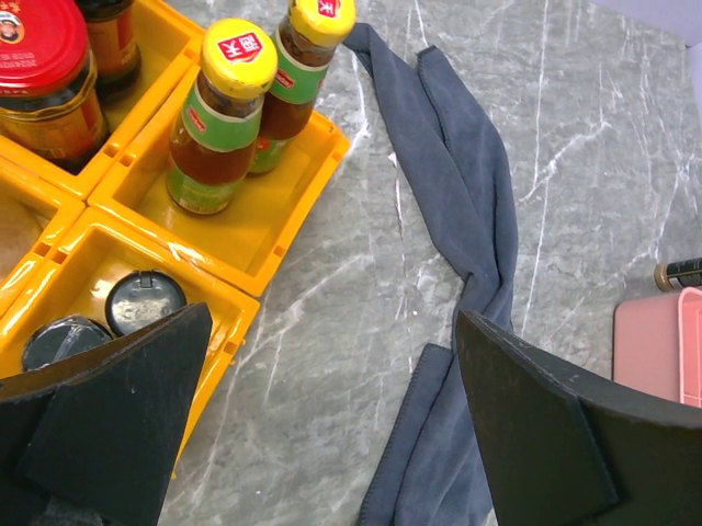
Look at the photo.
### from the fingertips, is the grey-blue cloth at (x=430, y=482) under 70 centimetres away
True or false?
true

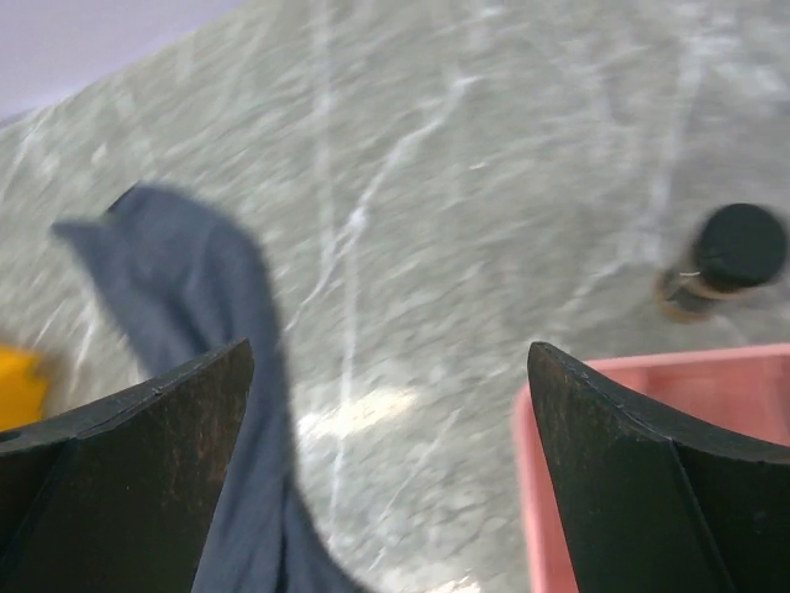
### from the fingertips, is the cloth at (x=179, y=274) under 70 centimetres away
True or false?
true

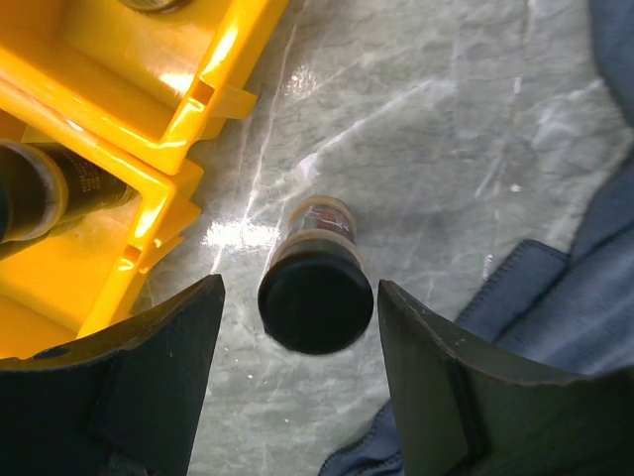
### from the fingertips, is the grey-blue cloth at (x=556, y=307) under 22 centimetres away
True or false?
true

